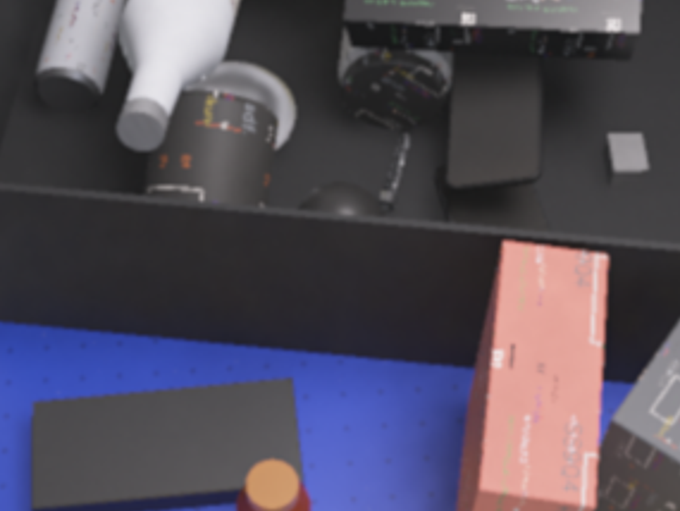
Prompt: Looking at this photo, what's the depth of point (499, 218)?
Response: approx. 97.9 centimetres

Prompt: How much extra depth does point (87, 170) have over point (266, 493)?
Response: approx. 25.7 centimetres

Prompt: Depth of point (387, 242) from the viewer?
Response: approx. 79.9 centimetres

Prompt: Checking: how far is point (626, 82) from my camera right now?
Response: approx. 106.3 centimetres

